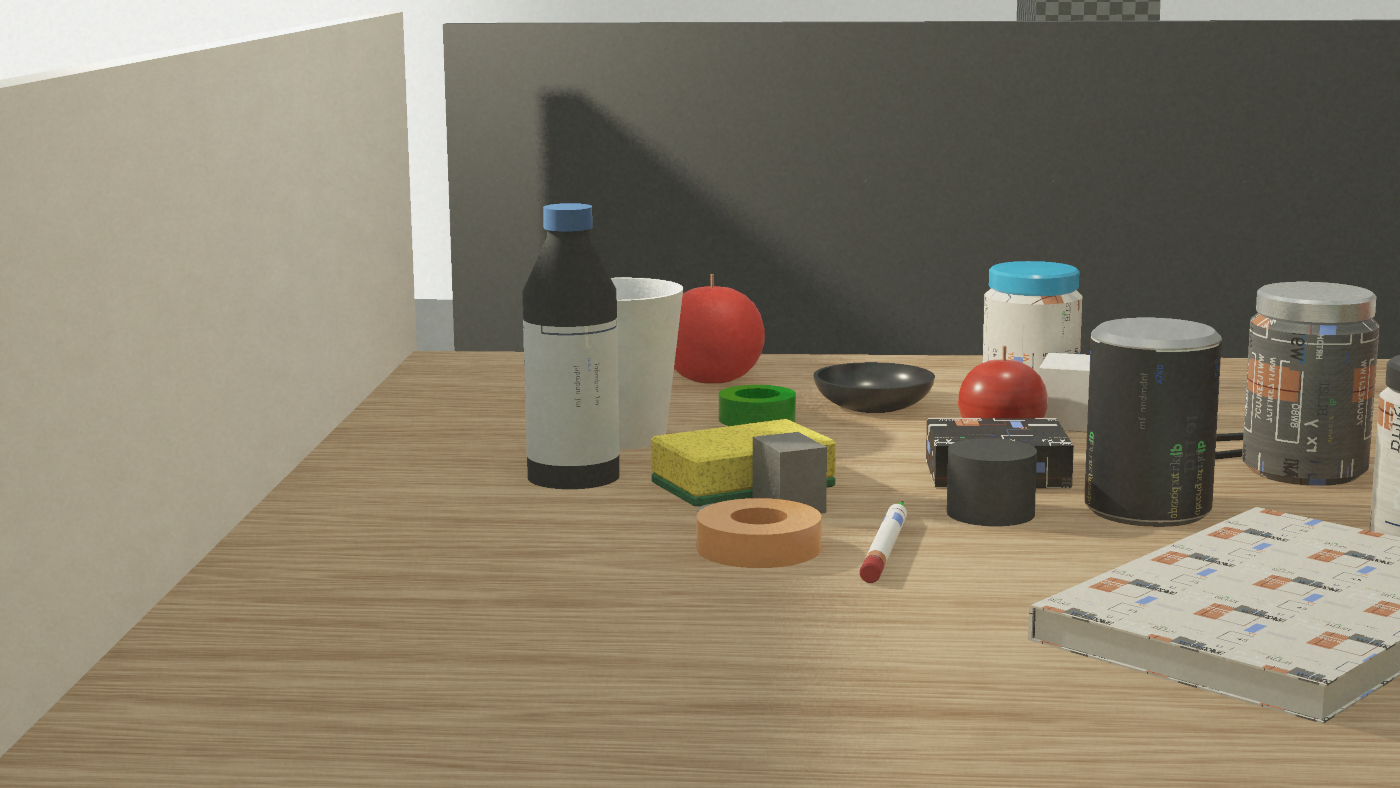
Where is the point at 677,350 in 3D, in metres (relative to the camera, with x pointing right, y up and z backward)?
(-0.017, 0.033, -1.465)

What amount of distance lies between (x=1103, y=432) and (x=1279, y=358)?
5.72 inches

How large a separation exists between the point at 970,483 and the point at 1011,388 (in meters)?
0.173

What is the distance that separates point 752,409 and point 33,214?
605mm

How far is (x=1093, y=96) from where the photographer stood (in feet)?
5.880

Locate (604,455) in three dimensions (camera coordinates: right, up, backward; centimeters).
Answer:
(-5.9, -3.8, -121.8)

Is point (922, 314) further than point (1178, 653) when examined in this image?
Yes

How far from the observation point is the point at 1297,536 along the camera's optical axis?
3.447ft

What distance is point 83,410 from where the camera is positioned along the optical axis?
91.1 cm

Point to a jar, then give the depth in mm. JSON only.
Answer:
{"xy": [1032, 311], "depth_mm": 1383}

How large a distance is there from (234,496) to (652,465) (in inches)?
10.06

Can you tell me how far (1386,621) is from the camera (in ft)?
3.023

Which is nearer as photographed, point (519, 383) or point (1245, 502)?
point (1245, 502)

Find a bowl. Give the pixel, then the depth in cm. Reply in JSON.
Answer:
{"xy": [874, 376], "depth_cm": 145.1}

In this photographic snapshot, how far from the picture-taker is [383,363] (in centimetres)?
151.1

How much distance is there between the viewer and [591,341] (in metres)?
1.196

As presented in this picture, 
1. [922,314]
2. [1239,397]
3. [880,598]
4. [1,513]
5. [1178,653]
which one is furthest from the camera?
[922,314]

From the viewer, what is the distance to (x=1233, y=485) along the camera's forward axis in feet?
3.978

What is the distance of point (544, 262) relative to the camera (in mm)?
1196
